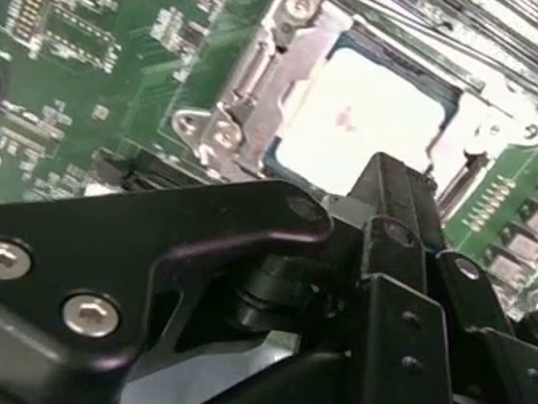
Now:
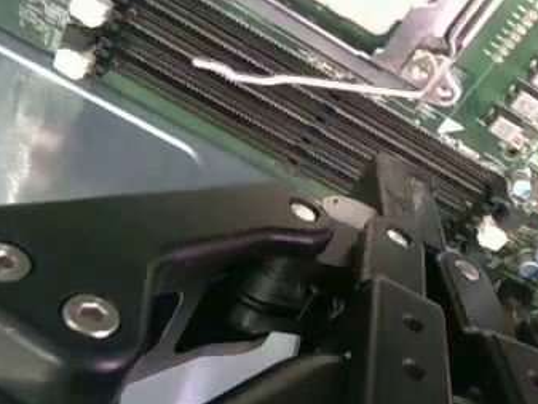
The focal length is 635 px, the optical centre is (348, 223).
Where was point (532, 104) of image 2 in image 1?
[508, 266]
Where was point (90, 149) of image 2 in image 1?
hidden
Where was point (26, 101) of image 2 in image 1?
hidden
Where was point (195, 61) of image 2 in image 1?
hidden
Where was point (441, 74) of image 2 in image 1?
hidden
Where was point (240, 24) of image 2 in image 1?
hidden
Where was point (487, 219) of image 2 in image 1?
hidden
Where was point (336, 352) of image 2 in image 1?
on the gripper
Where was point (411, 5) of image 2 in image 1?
hidden
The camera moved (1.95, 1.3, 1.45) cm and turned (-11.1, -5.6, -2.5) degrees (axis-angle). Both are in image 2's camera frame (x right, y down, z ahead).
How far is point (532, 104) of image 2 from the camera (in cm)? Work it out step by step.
In image 1: (508, 266)
Lens distortion: small
Without the rotation = (508, 266) rotated by (11.1, 5.6, 2.5) degrees = (578, 150)
Shift in x = 578 - 532 = 46 px
Pixels from centre = 578 - 348 = 230 px
Depth = (focal length * move right - pixels from centre * move ahead) / shift = (635 * 1.95 - 230 * 1.45) / 46 = (1238.25 - 333.5) / 46 = 904.75 / 46 = 19.7 cm
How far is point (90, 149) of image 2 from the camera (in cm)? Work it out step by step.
In image 1: hidden, so can't triangulate
Depth by eye ≈ 20.1 cm
